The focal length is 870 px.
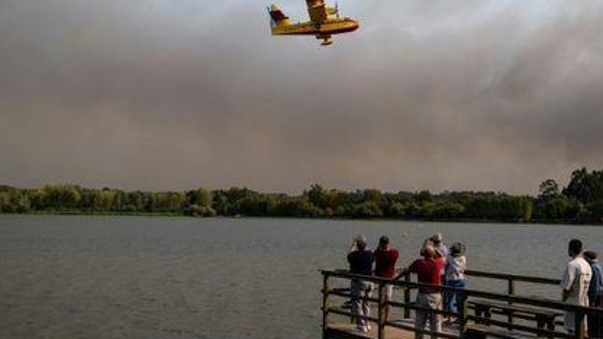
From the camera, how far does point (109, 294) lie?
1356 inches

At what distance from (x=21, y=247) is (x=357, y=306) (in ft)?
195

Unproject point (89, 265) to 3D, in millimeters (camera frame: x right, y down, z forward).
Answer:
(-12175, 5525, 50088)

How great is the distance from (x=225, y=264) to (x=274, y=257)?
797 cm

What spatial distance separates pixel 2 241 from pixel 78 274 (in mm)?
38998

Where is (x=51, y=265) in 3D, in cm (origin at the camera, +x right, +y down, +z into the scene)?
(-1424, 549, 4978)

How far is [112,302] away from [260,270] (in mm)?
15761

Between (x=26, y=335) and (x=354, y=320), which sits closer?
(x=354, y=320)

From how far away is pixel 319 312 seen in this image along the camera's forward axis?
1122 inches

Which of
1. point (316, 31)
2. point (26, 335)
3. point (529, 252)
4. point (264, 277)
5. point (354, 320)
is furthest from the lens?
point (529, 252)

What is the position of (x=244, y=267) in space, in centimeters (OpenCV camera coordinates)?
(-323, 552, 4916)

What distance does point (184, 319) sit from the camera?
27341mm

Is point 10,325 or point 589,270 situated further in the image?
point 10,325

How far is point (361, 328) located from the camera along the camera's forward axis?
14575mm

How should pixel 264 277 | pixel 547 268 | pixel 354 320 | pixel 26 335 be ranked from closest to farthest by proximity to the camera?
pixel 354 320, pixel 26 335, pixel 264 277, pixel 547 268

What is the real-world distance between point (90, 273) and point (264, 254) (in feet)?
64.0

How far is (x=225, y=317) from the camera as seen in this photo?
2749 centimetres

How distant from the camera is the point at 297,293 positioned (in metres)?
34.5

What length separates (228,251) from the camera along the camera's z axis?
6687cm

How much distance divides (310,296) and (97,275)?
47.0 ft

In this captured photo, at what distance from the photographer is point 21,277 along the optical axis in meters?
42.0

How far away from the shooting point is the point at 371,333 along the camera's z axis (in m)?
14.2

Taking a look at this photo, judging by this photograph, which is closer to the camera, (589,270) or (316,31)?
(589,270)
